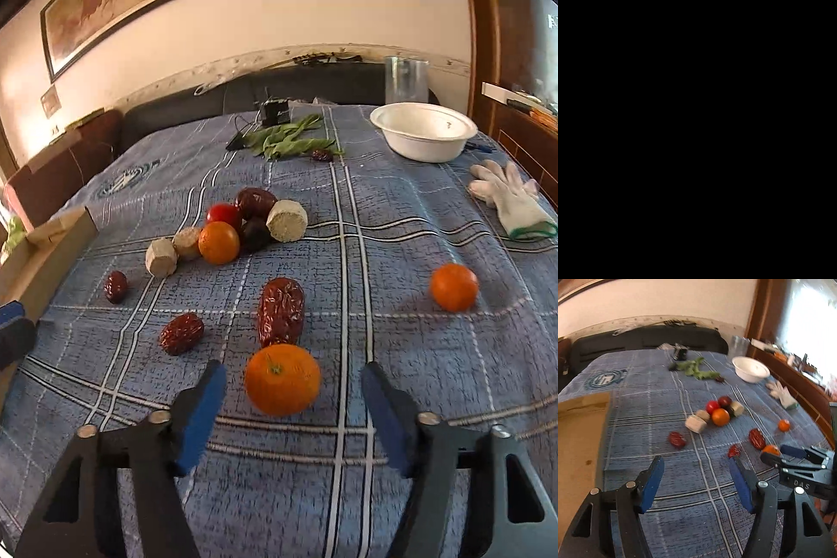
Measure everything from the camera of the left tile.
Going straight from the spot at <86, 275> to the red date at <280, 311> covers 9.2in.
The spot at <254, 219> has a depth from the camera of 8.0in.
The distance from the camera to the red date at <280, 311> comes out to 5.5in.
